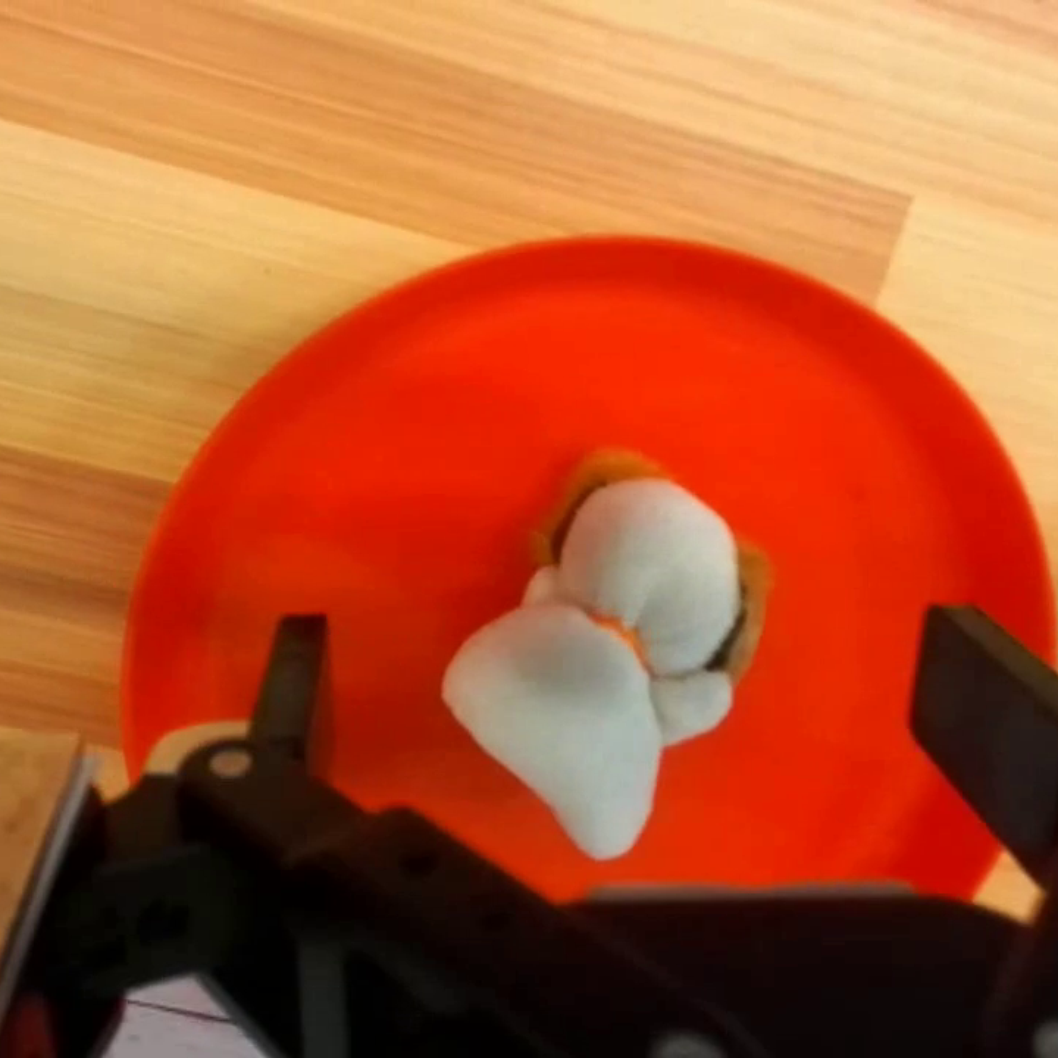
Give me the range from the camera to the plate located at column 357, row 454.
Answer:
216 millimetres.
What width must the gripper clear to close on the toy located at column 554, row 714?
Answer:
59 millimetres.
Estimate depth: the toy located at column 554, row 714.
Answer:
189 millimetres.
